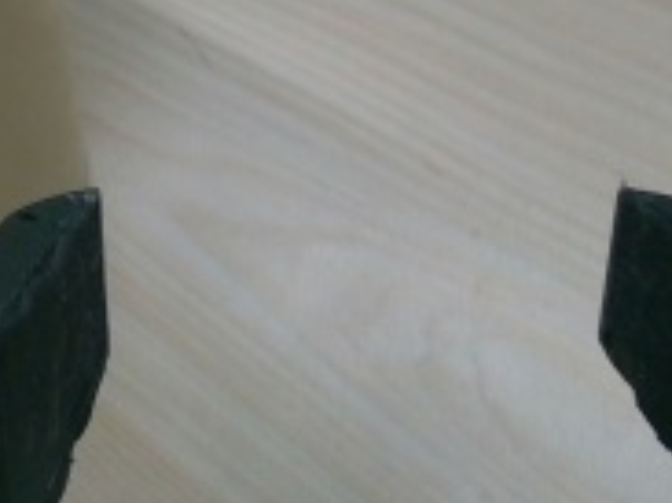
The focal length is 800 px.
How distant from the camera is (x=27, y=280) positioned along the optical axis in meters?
0.07

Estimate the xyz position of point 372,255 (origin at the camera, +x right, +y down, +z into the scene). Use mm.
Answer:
(10, 1, 222)

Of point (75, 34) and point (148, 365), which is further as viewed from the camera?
point (75, 34)

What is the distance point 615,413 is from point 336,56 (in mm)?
137

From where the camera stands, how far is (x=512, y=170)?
24.0 centimetres

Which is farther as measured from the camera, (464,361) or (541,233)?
(541,233)

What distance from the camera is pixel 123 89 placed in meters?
0.25

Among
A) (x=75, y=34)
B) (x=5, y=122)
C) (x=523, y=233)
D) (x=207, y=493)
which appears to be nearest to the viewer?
(x=5, y=122)

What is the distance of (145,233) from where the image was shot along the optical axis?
0.724 ft

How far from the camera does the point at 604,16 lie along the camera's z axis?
0.910 feet

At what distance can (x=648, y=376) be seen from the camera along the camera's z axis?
0.311ft

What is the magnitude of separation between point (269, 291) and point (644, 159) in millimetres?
121

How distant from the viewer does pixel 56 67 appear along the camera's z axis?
7.19 inches

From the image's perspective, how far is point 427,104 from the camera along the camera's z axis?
0.826 ft

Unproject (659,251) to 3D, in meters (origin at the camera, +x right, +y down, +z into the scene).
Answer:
(0.036, 0.000, 0.091)

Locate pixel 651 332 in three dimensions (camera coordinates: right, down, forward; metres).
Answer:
(0.035, 0.009, 0.093)

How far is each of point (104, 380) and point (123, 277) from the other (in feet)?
0.10

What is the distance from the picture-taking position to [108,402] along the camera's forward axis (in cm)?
19.5

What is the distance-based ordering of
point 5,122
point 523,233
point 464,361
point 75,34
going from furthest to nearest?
point 75,34 → point 523,233 → point 464,361 → point 5,122

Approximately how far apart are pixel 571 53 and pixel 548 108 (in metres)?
0.03

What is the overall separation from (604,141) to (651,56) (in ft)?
0.14

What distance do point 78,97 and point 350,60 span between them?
0.09 m

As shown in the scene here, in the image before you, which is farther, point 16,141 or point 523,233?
point 523,233
